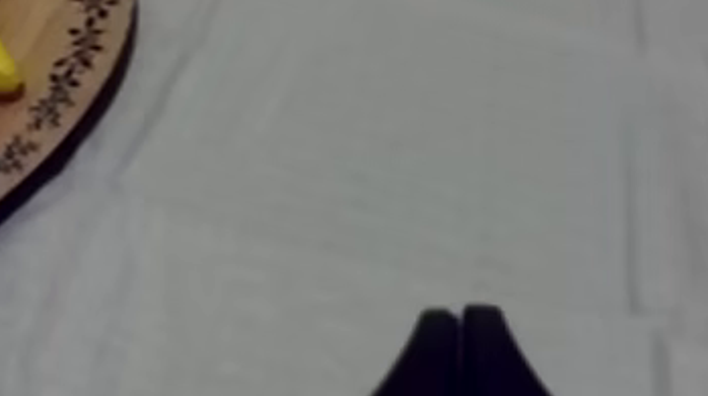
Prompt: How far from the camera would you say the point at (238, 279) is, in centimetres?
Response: 30.0 centimetres.

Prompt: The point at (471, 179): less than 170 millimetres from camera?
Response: No.

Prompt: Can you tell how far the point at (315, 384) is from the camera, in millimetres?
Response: 277 millimetres.

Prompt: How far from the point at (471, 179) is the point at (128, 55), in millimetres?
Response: 172 millimetres.

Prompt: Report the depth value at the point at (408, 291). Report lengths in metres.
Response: 0.305 metres.

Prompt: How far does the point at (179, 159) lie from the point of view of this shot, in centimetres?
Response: 33.3 centimetres.

